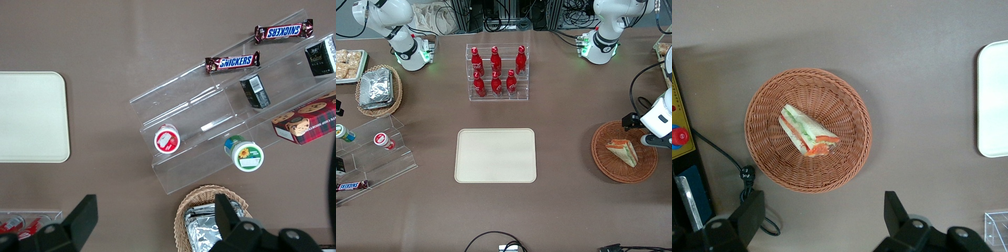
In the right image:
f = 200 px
The sandwich at (807, 136) is at a depth of 15.8 inches.
Lining my fingers up with the sandwich at (807, 136) takes a sideways move of 2.1 inches left.
The distance separating the round reddish-brown basket at (760, 157) from the fingertips is 14.9 inches.
